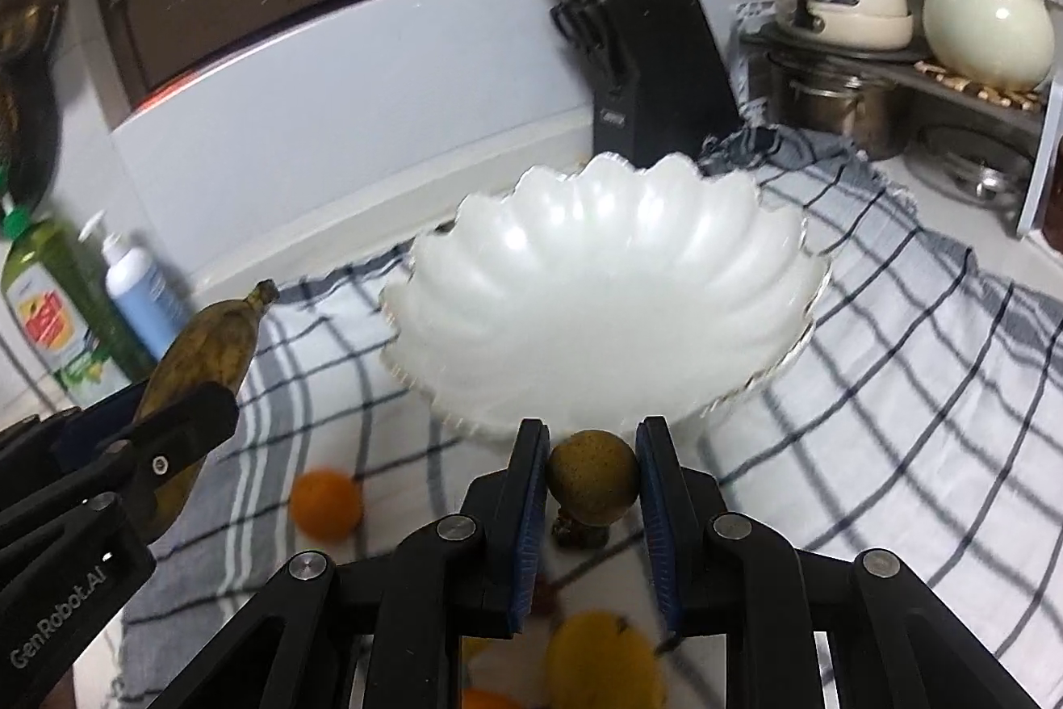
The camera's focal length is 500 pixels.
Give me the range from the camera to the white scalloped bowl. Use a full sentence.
The estimated depth of the white scalloped bowl from the camera is 382 mm.

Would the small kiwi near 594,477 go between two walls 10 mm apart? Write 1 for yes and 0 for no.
0

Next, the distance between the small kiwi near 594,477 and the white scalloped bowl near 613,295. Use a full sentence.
Measured in 3D, the distance from the small kiwi near 594,477 to the white scalloped bowl near 613,295 is 279 mm.

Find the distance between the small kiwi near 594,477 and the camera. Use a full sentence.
The small kiwi near 594,477 appears at a camera distance of 107 mm.

